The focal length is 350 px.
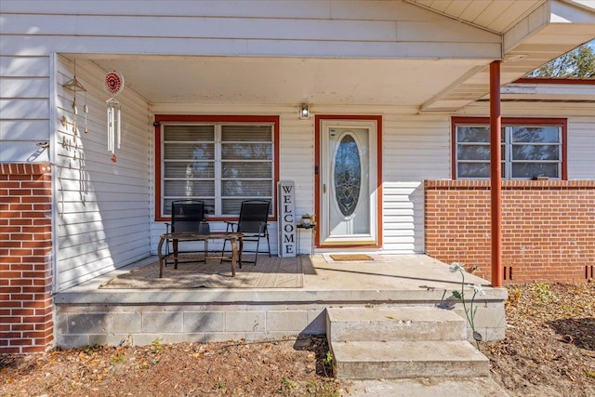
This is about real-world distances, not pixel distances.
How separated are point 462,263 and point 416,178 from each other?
139cm

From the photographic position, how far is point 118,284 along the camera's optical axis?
11.2 feet

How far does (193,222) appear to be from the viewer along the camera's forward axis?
487cm

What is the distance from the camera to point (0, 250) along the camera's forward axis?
10.0 feet

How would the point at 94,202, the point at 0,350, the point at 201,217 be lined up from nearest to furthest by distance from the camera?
the point at 0,350
the point at 94,202
the point at 201,217

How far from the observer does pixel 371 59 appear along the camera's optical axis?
3.34 m

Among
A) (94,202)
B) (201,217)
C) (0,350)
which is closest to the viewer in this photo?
(0,350)

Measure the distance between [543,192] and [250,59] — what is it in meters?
4.67

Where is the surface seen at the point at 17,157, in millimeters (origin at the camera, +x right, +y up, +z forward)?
(-2440, 356, 3070)

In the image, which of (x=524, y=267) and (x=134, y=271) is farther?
(x=524, y=267)

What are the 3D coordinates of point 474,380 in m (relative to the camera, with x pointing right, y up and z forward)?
(1.32, -1.36, 2.62)

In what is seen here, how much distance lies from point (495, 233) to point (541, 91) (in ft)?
8.53

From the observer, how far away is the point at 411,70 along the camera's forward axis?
148 inches

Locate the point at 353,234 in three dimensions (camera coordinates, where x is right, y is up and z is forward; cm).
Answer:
(84, -54, 525)

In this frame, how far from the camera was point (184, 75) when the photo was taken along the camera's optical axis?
3965 mm

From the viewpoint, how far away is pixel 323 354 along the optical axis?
9.97ft

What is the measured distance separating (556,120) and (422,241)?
2832 millimetres

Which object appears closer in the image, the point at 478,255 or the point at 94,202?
the point at 94,202

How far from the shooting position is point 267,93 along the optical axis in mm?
4617

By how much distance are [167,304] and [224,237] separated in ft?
2.78

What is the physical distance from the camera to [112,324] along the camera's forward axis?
10.6 feet

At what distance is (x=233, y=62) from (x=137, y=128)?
2.06 m

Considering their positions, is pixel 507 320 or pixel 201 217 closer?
pixel 507 320
